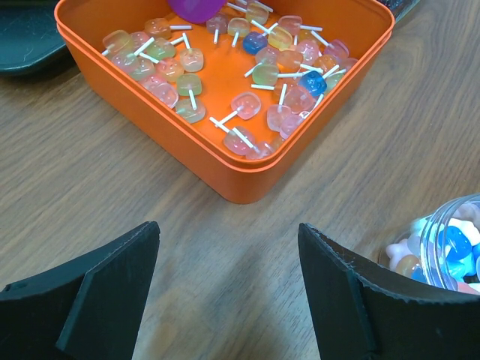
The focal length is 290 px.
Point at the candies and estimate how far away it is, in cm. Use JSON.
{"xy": [262, 75], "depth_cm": 25.1}
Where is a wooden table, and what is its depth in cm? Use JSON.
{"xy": [91, 172], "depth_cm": 20.7}
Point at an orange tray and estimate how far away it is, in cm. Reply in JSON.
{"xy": [226, 160], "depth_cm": 15.7}
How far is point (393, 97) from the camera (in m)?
0.264
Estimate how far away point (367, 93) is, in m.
0.263
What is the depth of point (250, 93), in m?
0.242
